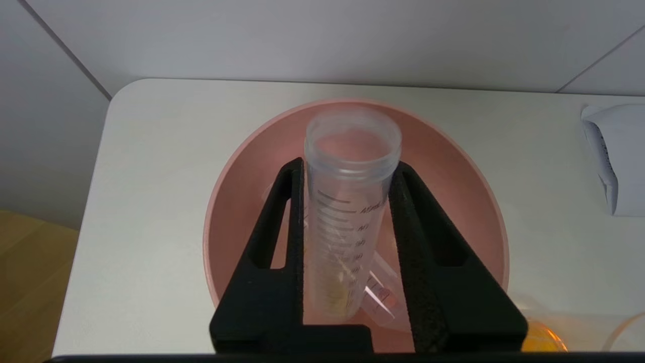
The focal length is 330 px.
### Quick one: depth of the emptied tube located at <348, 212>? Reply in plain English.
Looks like 117 mm.

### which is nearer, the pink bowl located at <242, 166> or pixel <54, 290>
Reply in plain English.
Closer: the pink bowl located at <242, 166>

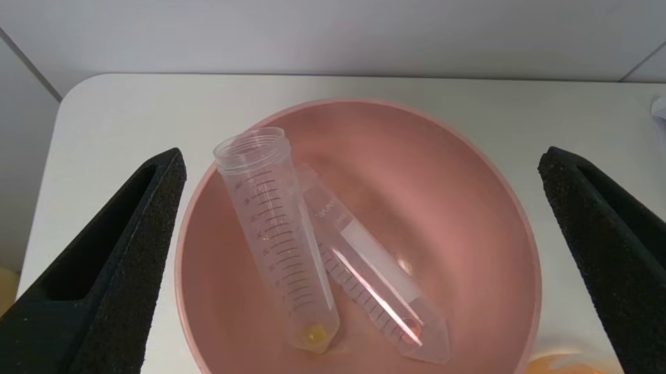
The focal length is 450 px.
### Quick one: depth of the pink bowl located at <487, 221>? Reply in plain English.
Looks like 213 mm.

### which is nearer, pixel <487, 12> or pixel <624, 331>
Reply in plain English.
Closer: pixel <624, 331>

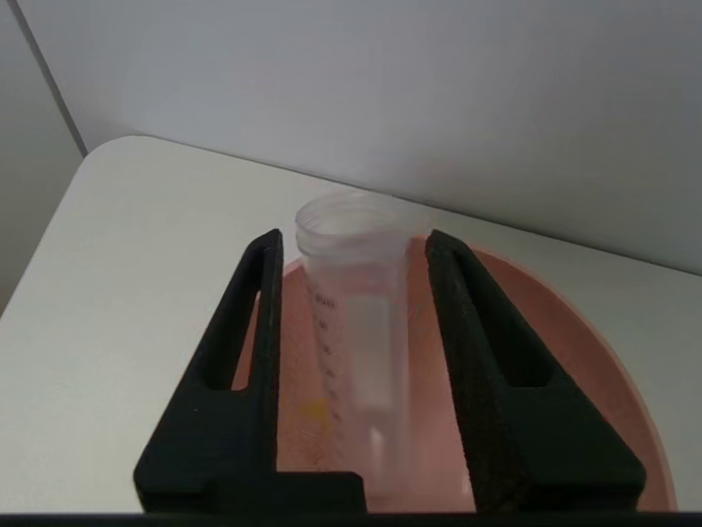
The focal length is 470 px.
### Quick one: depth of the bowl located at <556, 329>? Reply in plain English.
Looks like 175 mm.

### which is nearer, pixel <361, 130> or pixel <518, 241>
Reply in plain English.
Closer: pixel <361, 130>

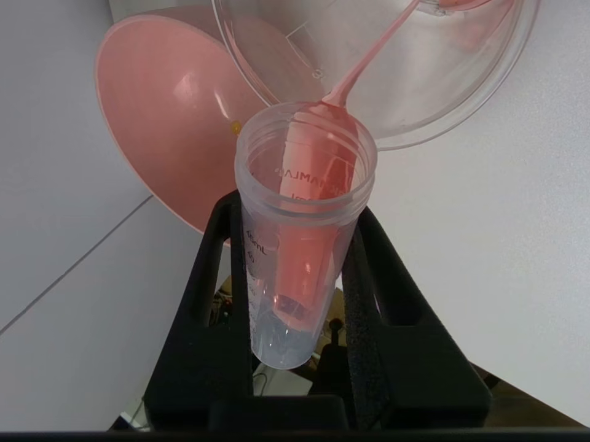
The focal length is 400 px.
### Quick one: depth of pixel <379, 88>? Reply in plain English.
Looks like 228 mm.

